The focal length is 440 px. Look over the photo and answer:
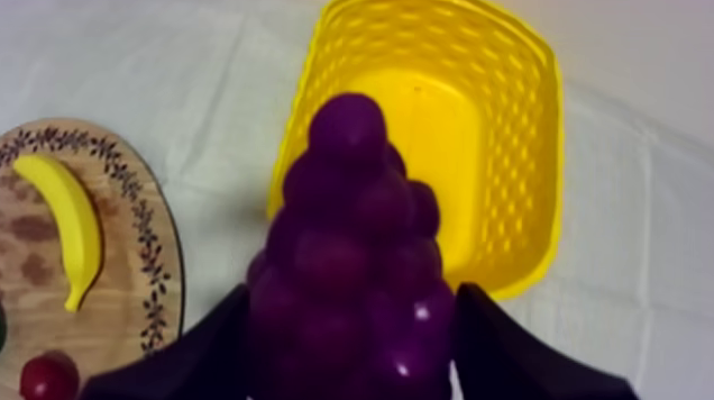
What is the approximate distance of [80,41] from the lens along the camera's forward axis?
0.372m

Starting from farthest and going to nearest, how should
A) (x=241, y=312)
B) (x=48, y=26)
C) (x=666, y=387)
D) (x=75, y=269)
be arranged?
(x=48, y=26) > (x=666, y=387) > (x=75, y=269) > (x=241, y=312)

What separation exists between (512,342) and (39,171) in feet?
1.222

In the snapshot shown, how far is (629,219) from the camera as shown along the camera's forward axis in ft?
1.238

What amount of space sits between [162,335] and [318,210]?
0.262m

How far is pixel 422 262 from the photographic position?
0.357 ft

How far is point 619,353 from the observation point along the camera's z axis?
34.2cm

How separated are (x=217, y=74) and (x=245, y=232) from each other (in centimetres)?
14.9

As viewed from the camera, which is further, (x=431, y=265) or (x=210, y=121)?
(x=210, y=121)

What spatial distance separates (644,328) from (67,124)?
58.8 centimetres

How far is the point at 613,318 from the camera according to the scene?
1.148ft

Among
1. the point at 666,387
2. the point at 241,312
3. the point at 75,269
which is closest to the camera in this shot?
the point at 241,312

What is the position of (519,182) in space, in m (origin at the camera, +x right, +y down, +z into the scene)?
(0.123, -0.013, 0.317)

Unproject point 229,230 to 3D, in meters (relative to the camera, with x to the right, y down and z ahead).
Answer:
(-0.102, 0.025, 0.339)

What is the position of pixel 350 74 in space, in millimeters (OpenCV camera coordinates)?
(-6, -108, 368)

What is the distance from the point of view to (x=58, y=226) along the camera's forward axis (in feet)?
0.957

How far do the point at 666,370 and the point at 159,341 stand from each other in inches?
18.75

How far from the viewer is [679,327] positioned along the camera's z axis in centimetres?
35.4

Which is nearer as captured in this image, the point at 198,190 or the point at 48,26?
the point at 198,190

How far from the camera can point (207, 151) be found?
0.354m

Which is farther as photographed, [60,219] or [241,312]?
[60,219]

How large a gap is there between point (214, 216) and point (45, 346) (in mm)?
200

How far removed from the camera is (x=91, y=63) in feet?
1.203
